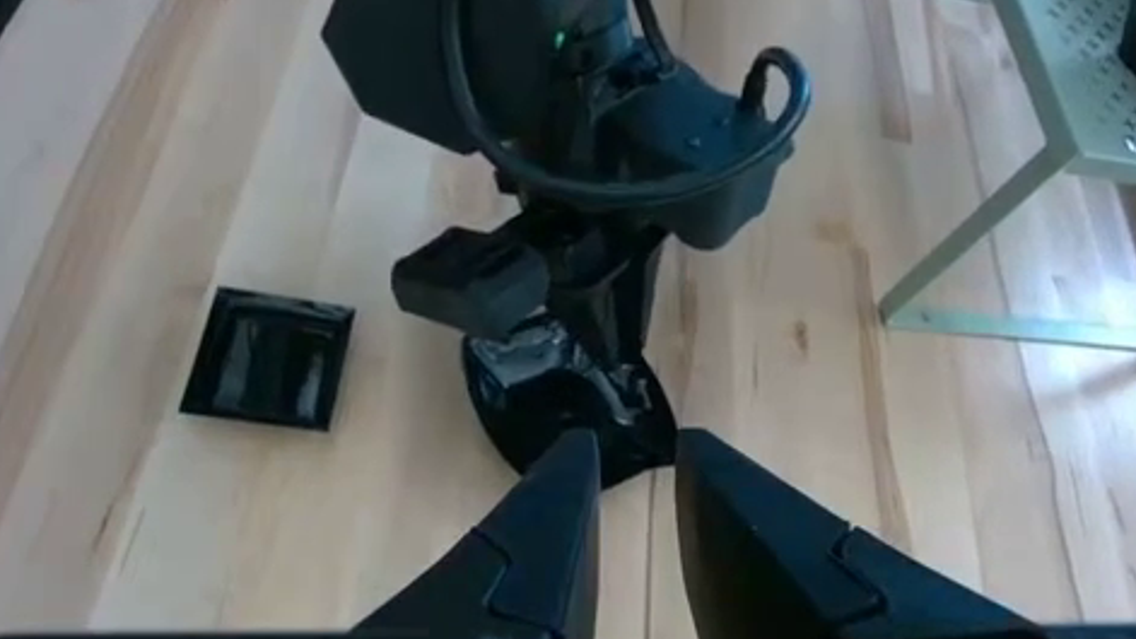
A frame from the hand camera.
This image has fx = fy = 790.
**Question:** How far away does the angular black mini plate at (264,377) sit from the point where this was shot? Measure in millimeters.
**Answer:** About 345 millimeters

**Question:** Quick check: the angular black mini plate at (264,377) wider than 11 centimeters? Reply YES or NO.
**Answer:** NO

